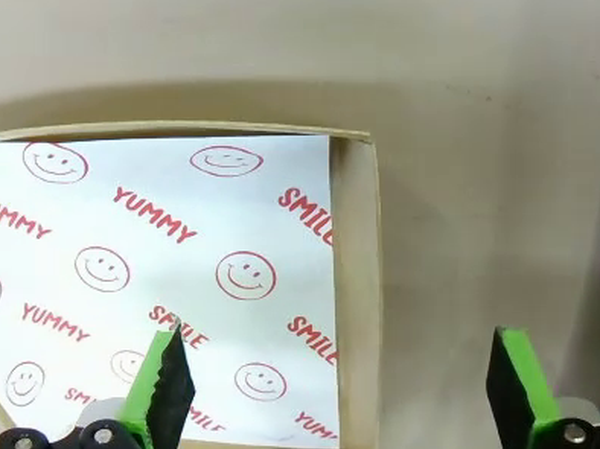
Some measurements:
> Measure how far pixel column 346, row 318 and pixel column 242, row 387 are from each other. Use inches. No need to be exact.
2 in
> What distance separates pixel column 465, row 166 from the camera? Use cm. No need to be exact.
14 cm
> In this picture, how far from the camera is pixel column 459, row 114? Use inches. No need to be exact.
5 in
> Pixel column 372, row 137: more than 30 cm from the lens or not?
nope
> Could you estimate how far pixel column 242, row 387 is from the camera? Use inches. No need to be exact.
7 in
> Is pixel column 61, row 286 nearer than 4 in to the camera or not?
nope
